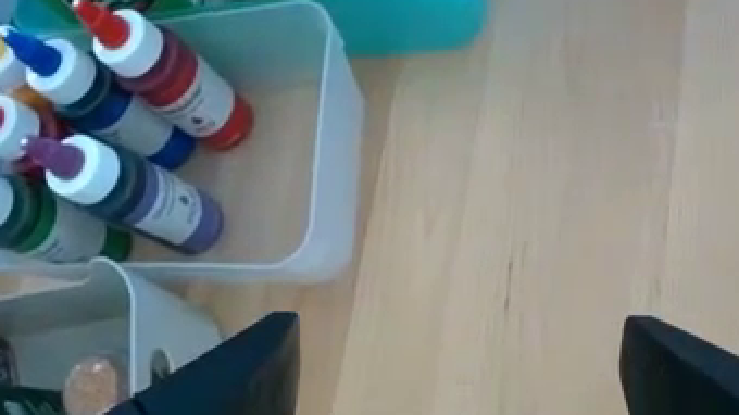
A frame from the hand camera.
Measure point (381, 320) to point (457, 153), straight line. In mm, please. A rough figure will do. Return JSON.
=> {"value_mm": 91}
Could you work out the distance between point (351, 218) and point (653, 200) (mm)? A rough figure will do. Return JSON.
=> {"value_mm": 143}
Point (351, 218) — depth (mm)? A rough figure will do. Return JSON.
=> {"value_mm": 352}
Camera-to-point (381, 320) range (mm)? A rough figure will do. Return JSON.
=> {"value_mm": 339}
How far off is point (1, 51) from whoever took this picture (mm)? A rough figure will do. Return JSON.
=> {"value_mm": 333}
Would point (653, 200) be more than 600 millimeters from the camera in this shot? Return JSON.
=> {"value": false}
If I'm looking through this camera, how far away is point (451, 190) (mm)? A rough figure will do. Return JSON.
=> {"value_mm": 347}
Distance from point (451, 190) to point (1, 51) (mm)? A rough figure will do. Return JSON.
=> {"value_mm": 222}
